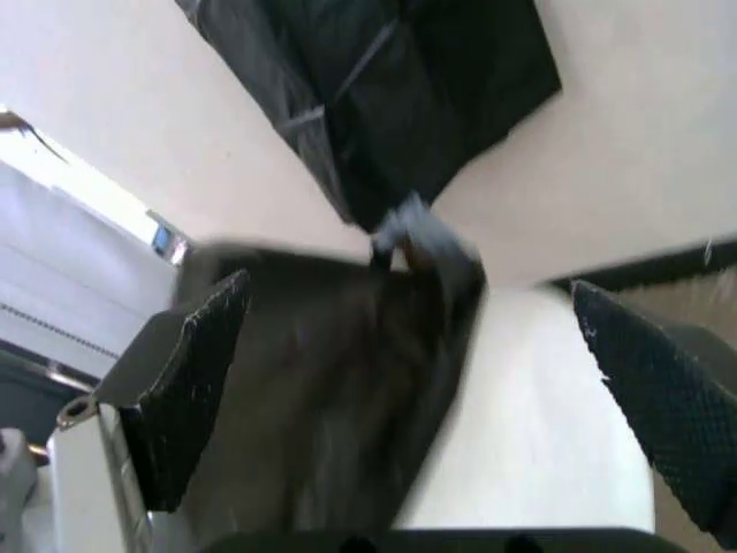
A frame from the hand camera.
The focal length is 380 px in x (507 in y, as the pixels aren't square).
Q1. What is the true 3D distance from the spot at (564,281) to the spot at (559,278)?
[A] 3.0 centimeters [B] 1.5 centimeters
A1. B

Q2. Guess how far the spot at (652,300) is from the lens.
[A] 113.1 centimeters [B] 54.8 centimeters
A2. B

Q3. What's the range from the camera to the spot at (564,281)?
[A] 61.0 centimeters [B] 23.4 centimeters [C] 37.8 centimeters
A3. A

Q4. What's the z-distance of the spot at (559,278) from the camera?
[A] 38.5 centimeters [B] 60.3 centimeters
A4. B

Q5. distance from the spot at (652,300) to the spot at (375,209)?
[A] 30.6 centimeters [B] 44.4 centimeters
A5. B

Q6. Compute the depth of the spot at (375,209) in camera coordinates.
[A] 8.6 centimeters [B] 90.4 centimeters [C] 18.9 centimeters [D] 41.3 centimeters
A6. D

